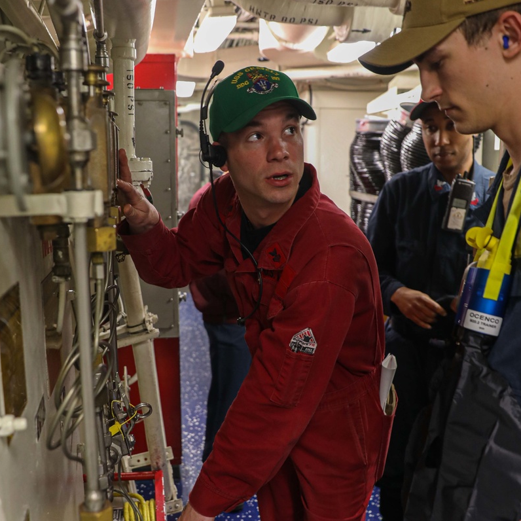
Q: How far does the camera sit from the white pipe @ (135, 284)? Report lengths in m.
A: 1.47 metres
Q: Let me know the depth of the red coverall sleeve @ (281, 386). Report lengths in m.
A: 1.09 metres
